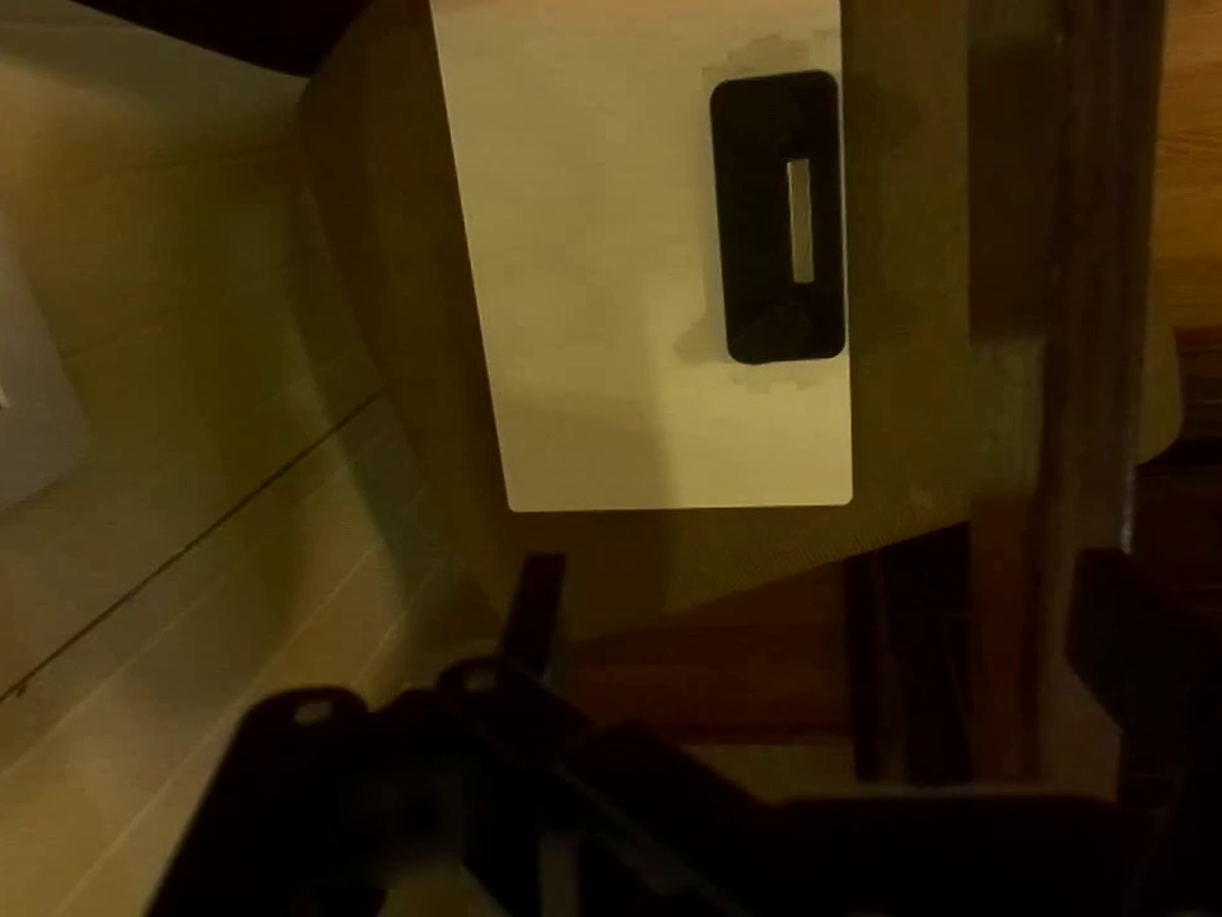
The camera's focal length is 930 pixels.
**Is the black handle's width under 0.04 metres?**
No.

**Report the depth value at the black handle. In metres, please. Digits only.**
0.454

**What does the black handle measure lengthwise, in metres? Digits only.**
0.132

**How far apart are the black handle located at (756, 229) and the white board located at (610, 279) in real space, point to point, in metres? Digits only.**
0.082

